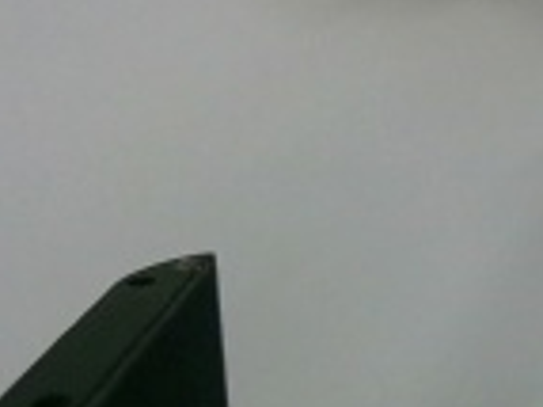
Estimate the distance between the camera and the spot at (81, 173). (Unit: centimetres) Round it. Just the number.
26
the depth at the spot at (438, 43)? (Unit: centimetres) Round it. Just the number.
29
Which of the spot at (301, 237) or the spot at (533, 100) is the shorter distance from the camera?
spot at (301, 237)
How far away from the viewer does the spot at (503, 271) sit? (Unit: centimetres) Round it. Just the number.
22
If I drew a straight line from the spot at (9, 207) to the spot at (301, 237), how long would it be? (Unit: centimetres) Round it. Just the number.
8
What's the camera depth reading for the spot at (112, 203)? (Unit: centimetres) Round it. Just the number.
25
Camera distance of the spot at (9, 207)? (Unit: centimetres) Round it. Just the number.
25
